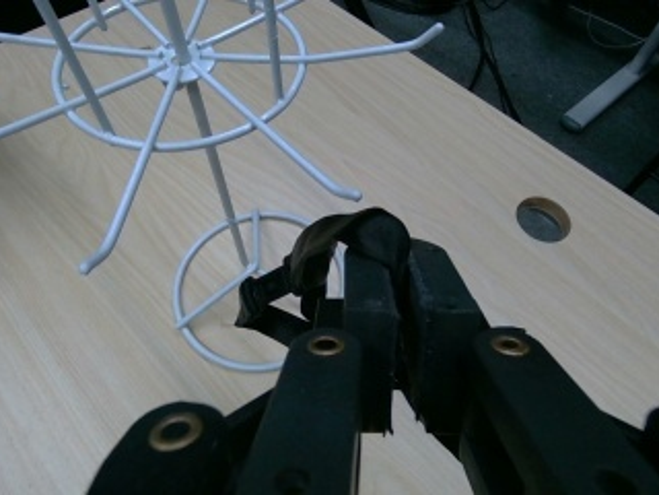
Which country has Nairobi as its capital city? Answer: Nairobi is the capital city of Kenya.
how far away is pixel 480,209 from the camera in this shot
Roughly is fine. Answer: 398 mm
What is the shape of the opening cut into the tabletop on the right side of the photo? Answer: The opening in the tabletop is round.
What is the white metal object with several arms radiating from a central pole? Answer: It is a display rack or stand with arms for hanging items.
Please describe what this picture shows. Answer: The picture shows a black gripper holding a dark strap in front of a white wire rack with radiating arms on a light wood-grain table.
